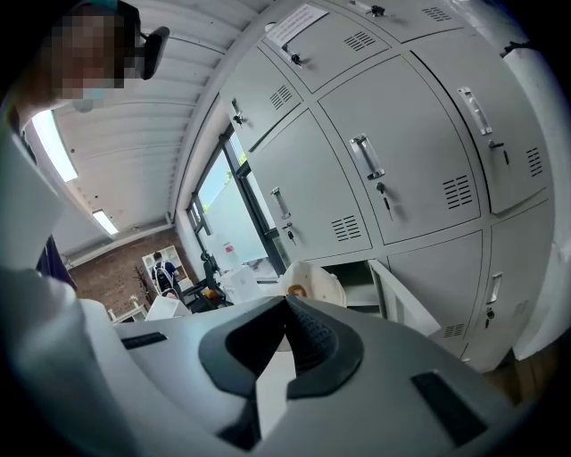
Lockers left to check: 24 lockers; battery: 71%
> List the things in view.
I can see grey lockers, keys, handles, windows, ceiling lights, people and a gripper.
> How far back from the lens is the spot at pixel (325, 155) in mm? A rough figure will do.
314
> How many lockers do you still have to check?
I have 24 lockers left to check.
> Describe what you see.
My gripper is in front of a wall of grey metal lockers with keys in their locks, in a room with people, windows and ceiling lights.
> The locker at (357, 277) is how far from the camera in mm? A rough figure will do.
548
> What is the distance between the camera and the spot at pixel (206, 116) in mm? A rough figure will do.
1196
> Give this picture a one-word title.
Lockers
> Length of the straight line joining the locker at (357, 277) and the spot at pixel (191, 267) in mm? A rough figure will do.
4432
